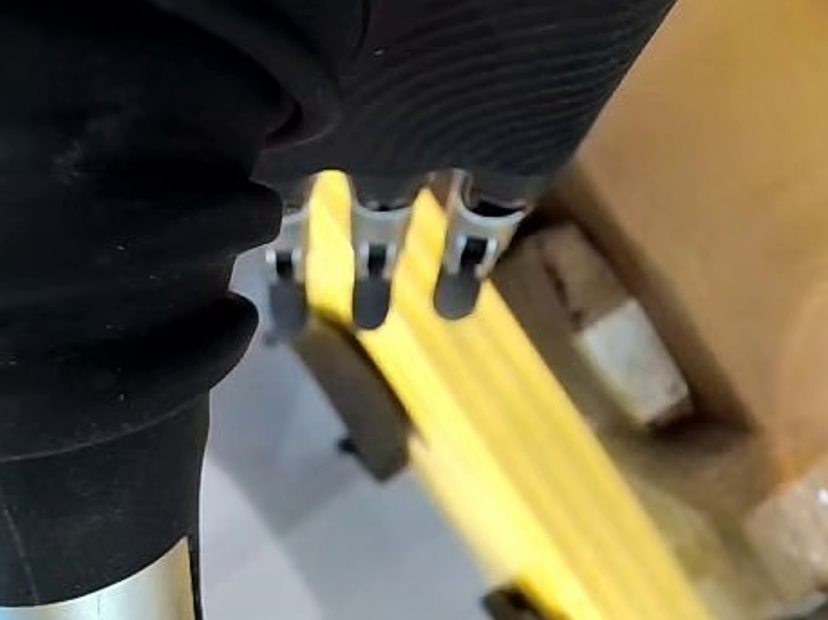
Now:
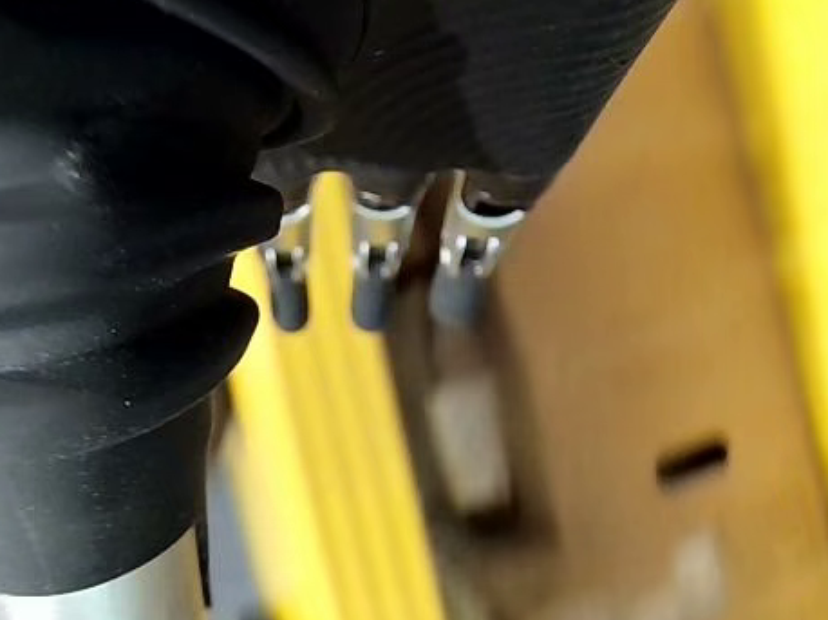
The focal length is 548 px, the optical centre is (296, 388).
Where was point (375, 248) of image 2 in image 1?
on the gripper
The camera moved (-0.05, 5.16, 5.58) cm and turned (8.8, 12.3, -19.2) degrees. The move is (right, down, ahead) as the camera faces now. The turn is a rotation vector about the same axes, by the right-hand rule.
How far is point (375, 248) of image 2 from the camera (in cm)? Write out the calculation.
In image 1: it moves with the camera, so can't triangulate
Estimated depth ≈ 16.1 cm
